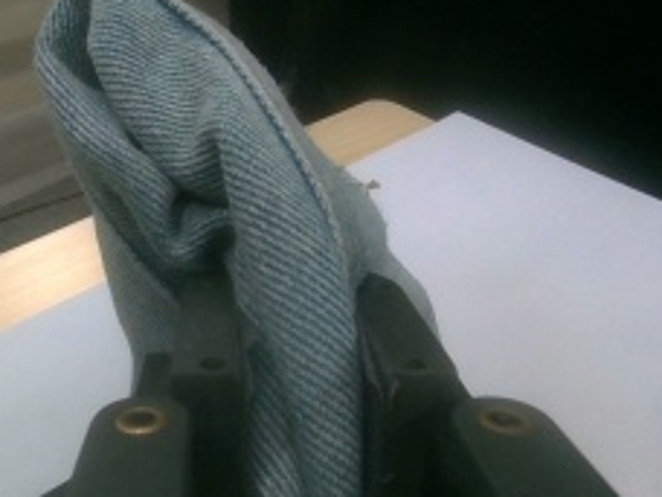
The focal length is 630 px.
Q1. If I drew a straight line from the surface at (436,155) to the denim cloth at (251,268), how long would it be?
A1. ~54.8 cm.

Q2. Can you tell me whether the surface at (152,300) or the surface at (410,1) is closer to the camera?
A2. The surface at (152,300).

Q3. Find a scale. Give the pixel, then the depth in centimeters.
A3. No scale in view.

